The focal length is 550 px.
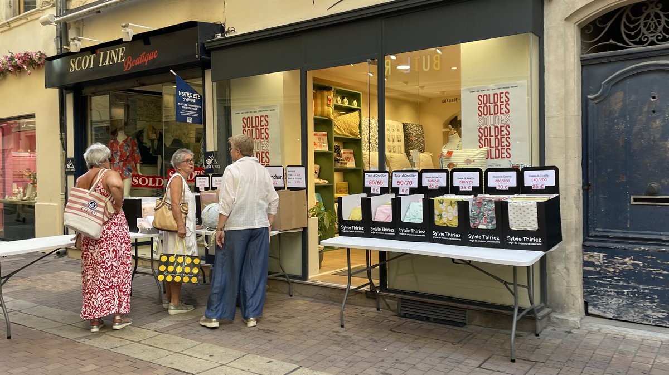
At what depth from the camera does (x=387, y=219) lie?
558 cm

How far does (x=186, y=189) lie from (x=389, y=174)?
2270 millimetres

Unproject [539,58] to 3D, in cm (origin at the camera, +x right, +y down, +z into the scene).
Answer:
(202, -128, 545)

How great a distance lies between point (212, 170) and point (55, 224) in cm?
470

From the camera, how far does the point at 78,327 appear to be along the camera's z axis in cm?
583

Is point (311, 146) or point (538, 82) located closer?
point (538, 82)

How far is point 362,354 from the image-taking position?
4.75m

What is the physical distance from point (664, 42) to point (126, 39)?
286 inches

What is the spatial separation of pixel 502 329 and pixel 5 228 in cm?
1157

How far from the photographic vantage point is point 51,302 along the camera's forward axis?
694 cm

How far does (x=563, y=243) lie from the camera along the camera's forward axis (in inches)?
212

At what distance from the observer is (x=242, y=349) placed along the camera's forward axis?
195 inches

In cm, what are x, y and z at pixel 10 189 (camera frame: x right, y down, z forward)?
(-739, 4, 1261)

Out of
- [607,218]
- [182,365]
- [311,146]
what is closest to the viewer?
[182,365]

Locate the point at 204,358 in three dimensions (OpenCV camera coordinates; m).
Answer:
(-1.11, 1.46, 4.72)

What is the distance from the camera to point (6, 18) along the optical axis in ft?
39.9

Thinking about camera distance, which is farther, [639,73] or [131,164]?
[131,164]

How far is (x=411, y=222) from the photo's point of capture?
540 cm

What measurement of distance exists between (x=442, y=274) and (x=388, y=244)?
0.95m

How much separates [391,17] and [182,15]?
3980 millimetres

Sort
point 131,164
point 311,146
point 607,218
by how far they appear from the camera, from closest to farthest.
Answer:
point 607,218, point 311,146, point 131,164

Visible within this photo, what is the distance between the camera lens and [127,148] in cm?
1071

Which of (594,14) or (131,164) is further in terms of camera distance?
(131,164)
